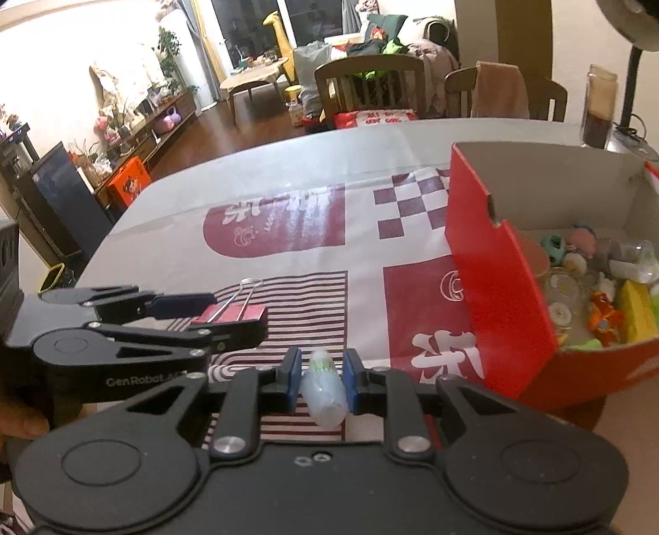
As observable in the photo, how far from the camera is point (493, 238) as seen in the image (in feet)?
0.591

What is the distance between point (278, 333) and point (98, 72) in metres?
3.584

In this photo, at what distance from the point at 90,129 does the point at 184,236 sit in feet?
9.800

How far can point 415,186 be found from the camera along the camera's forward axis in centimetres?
39.2

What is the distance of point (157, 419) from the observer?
0.057m

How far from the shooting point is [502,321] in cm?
17.1

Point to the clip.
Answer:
(233, 313)

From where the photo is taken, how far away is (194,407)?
0.070 m

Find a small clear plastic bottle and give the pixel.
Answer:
(323, 388)

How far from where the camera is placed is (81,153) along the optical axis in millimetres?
2009

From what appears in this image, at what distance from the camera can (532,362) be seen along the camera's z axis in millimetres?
124

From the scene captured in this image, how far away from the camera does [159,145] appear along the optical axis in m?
2.879

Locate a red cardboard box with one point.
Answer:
[498, 289]

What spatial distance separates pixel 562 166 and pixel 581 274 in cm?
11.0

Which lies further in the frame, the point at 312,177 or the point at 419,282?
the point at 312,177

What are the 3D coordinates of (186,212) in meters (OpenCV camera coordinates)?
(-0.239, -0.094, 0.482)

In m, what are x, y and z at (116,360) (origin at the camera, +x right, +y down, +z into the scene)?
(-0.086, 0.037, 0.101)

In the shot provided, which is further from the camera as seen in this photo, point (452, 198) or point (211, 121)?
point (211, 121)

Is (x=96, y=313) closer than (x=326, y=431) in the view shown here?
Yes

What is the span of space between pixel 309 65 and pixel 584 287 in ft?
7.987
